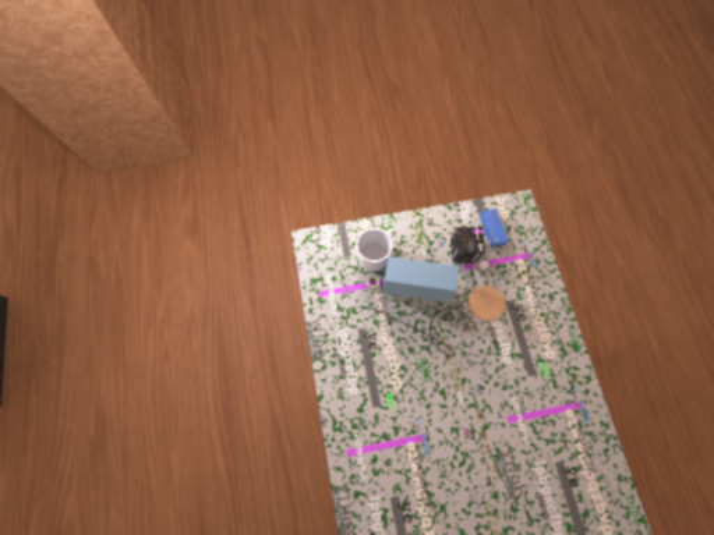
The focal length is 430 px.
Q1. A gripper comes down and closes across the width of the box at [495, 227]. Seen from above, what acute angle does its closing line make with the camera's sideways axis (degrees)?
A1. 12

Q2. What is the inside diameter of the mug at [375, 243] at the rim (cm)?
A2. 8.2

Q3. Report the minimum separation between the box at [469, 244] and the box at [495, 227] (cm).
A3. 3.5

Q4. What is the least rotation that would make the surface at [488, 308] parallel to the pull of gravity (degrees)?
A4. 90

